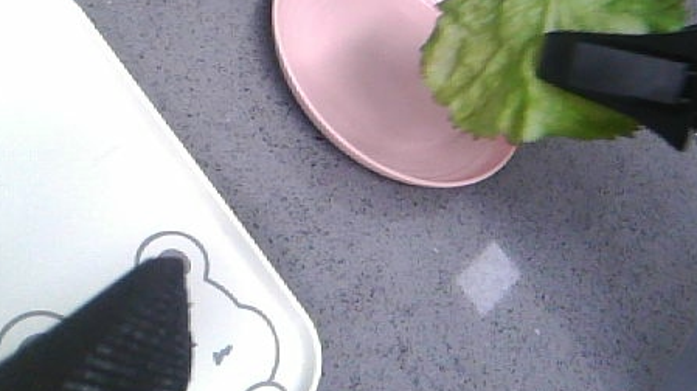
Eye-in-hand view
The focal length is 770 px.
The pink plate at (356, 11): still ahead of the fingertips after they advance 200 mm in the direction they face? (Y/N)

Y.

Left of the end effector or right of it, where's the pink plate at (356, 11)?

Easy: left.

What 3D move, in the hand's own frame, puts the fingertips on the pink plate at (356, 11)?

Move 54 mm to the left, 66 mm down and 426 mm forward.

